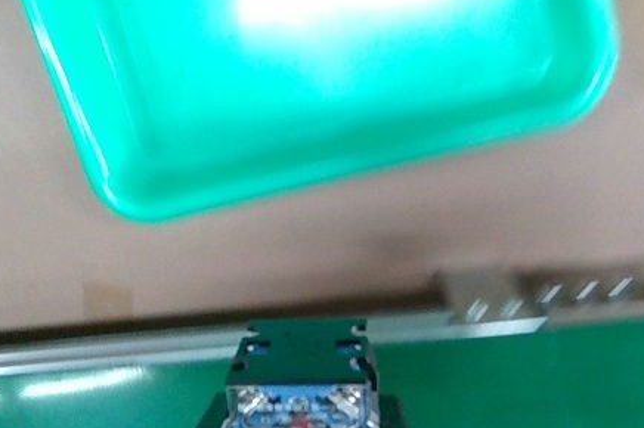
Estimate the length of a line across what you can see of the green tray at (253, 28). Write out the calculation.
Physical span: about 26.0 cm
Edge pixels: (39, 43), (616, 43)
Span in the image = 616 - 39 = 577 px
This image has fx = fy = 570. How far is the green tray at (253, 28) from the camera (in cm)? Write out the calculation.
Distance = focal length * physical span / span in the image = 570 * 26.0 / 577 = 25.7 cm
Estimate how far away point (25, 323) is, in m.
0.332
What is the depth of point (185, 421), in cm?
26.2
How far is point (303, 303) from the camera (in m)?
0.318
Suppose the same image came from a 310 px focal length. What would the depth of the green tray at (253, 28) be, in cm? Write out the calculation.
Distance = focal length * physical span / span in the image = 310 * 26.0 / 577 = 14.0 cm
